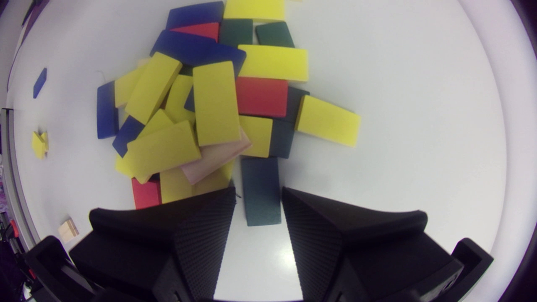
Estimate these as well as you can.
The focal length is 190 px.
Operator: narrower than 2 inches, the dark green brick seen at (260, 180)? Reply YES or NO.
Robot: YES.
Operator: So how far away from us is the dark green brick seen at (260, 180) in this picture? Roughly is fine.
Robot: 11 centimeters.
